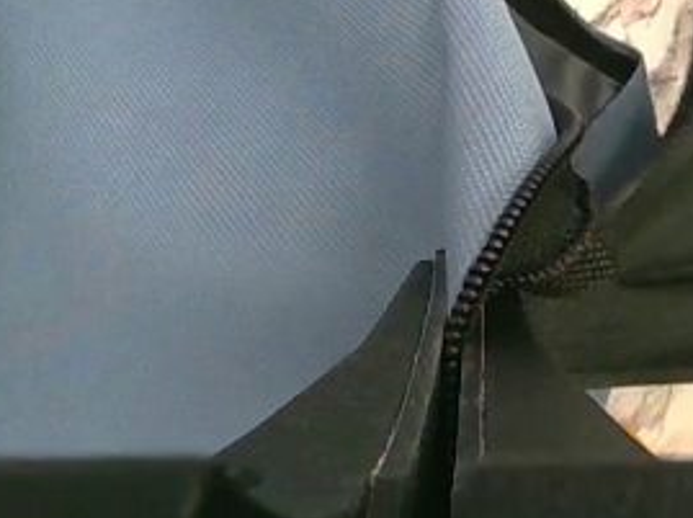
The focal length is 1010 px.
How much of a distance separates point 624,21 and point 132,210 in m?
0.26

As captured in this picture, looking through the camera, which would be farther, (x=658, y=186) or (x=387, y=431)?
(x=658, y=186)

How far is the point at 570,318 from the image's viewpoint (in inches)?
8.85

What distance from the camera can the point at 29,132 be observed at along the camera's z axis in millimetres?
254

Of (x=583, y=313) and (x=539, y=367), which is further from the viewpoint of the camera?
(x=583, y=313)

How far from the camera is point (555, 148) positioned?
0.14 m

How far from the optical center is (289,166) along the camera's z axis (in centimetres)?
22.7

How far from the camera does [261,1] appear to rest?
229 mm

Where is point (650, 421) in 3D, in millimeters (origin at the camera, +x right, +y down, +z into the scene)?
(120, 64, 393)

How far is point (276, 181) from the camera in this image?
228 millimetres

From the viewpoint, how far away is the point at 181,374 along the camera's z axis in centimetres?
24.0

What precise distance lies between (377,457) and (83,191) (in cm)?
18.2

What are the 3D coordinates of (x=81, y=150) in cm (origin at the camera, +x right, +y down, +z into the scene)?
(-6.2, -2.6, 24.9)

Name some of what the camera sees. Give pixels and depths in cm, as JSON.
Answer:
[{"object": "dusty blue-grey fabric student bag", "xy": [65, 45], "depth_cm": 25.4}]

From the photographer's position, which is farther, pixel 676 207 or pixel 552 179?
pixel 676 207

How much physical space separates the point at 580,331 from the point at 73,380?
11.8 centimetres

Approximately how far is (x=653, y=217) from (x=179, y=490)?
0.644 feet

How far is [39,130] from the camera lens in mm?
253
